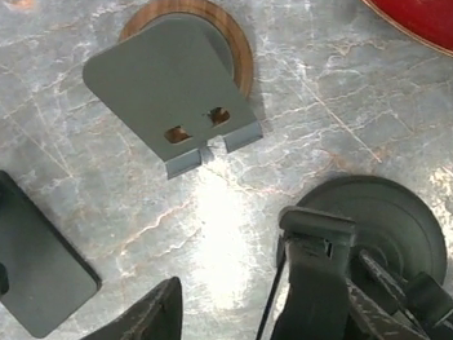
dist the phone stand near (177, 78) to the wooden disc near (185, 4)?
[A] 0.074 m [B] 0.107 m [C] 0.035 m [D] 0.051 m
Answer:
[A]
Need the farther of the black folding stand near (25, 265) and the wooden disc near (185, 4) from the camera.
[A] the wooden disc [B] the black folding stand
Answer:
[B]
Estimate the phone stand near (177, 78)'s real width, not how big it looks in the image.
[A] 0.111 m [B] 0.012 m [C] 0.025 m [D] 0.053 m
Answer:
[A]
What is the distance between the camera and the phone stand near (177, 78)?
[A] 0.274 m [B] 0.080 m [C] 0.507 m [D] 0.148 m
Answer:
[A]
